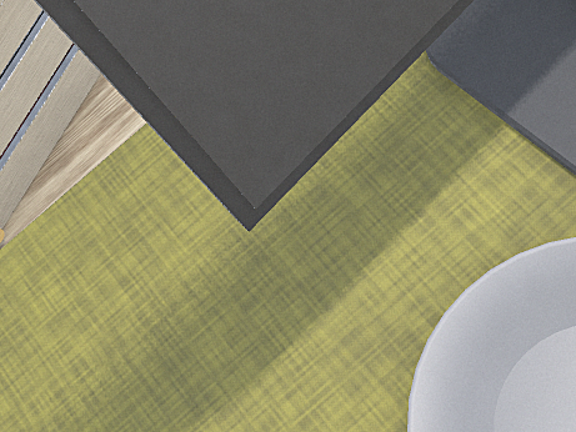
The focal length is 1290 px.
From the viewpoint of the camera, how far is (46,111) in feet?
5.748

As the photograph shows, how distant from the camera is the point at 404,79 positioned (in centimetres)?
75.6

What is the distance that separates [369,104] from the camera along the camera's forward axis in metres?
0.588

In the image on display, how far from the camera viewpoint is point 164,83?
0.478m

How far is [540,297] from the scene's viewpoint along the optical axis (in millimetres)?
667

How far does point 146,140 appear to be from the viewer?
31.34 inches

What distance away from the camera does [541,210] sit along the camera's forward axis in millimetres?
698

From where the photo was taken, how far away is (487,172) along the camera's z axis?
717mm
